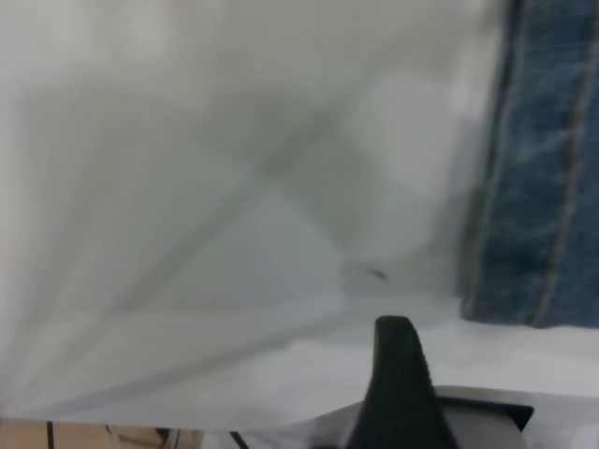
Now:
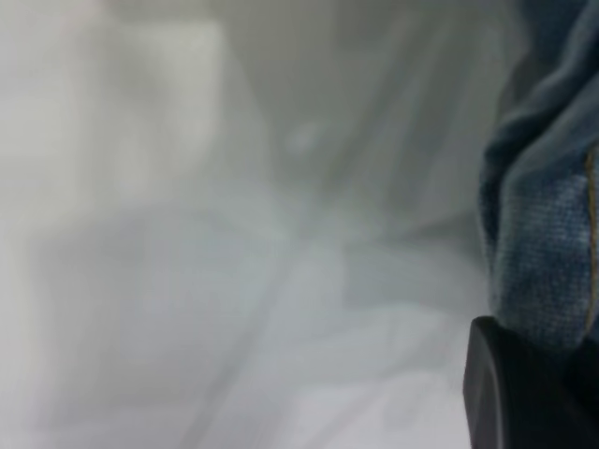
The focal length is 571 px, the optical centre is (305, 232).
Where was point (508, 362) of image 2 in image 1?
on the gripper
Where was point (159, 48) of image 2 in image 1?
out of view
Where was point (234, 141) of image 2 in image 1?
out of view
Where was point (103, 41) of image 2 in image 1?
out of view
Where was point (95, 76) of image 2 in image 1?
out of view
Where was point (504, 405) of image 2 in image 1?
on the gripper
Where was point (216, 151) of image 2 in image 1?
out of view
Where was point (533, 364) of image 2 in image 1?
on the gripper
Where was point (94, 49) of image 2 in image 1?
out of view
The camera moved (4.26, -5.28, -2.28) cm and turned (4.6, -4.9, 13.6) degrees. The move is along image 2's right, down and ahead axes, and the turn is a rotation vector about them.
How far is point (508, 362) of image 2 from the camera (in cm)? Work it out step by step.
Same point in image 1: it moves with the camera, so can't triangulate
Depth by eye ~ 10.4 cm
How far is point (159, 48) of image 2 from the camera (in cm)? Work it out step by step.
Same point in image 1: out of view, so can't triangulate
Depth by eye ~ 11.5 cm
